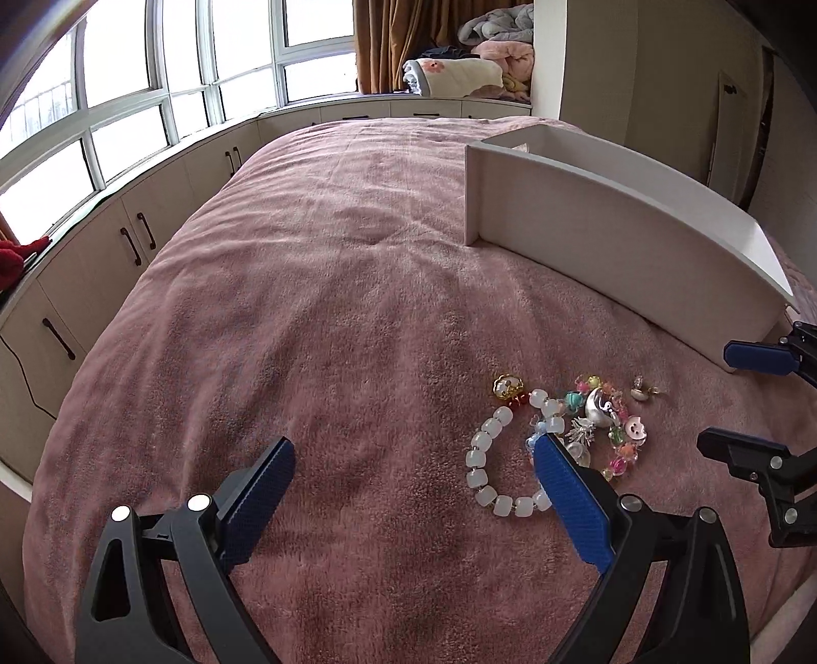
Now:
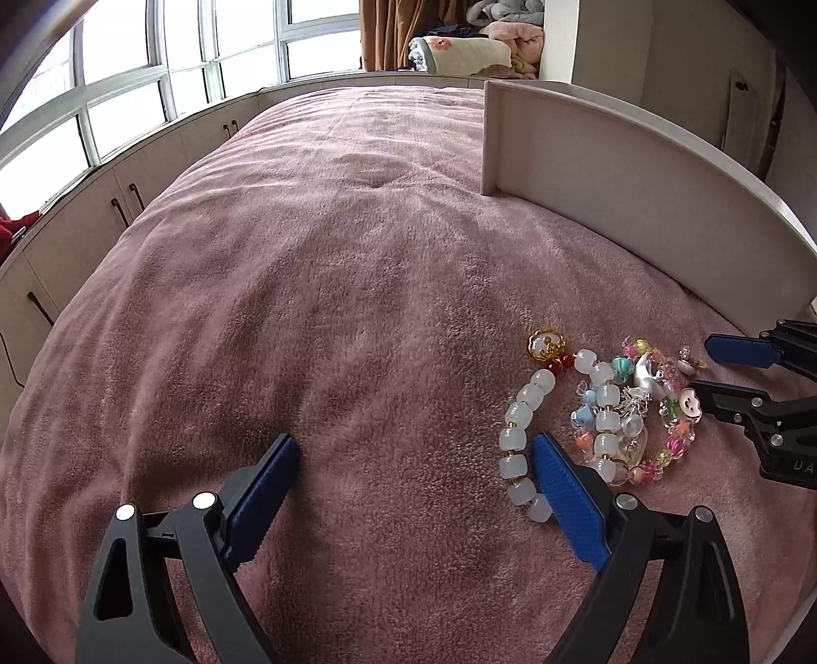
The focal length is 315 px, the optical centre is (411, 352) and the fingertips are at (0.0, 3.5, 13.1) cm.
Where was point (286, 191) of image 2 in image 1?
[295, 249]
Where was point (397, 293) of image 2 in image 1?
[391, 349]
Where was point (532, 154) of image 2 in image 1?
[509, 210]
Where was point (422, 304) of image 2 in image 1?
[410, 358]
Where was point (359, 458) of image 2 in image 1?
[366, 474]
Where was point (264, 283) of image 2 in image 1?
[286, 340]
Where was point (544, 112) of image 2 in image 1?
[520, 173]
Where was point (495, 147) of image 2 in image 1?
[475, 206]
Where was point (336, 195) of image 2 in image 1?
[339, 255]
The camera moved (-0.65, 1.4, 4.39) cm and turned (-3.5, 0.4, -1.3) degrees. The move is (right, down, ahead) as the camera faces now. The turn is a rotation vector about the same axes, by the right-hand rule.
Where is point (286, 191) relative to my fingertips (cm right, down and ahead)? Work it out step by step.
Match in image 1: (295, 249)
Lens distortion: too large to triangulate
Estimated depth ≈ 20.5 cm
Right of the camera ≈ -9.6 cm
Down from the camera ≈ -12.4 cm
From the fingertips = (right, down, depth) - fingertips = (-9.6, -12.4, 20.5) - (0.0, 3.5, 13.1) = (-9.6, -15.9, 7.4) cm
Would the fingertips close on that exact spot? no
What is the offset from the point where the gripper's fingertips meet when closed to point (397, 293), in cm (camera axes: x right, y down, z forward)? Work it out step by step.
Match in image 1: (391, 349)
Lens distortion: small
Without the rotation = (391, 349) rotated by (3.5, -0.4, 1.3) degrees = (389, 329)
Disparity in y = 329 - 293 = 36 px
Pixels from centre = 329 - 352 = -23 px
Depth = (focal length · move down - pixels from centre · move ahead) / disparity = (315 · 1.4 - (-23) · 4.39) / 36 = (441 - (-100.97)) / 36 = 541.97 / 36 = 15.1 cm
Right of the camera = (x - centre x) · depth / focal length = (397 - 411) · 15.1 / 315 = -0.7 cm
Down from the camera = (y - centre y) · depth / focal length = (293 - 352) · 15.1 / 315 = -2.8 cm
From the fingertips = (right, down, depth) - fingertips = (-0.7, -2.8, 15.1) - (0.0, 3.5, 13.1) = (-0.7, -6.3, 2.0) cm
Would the fingertips close on that exact spot? no
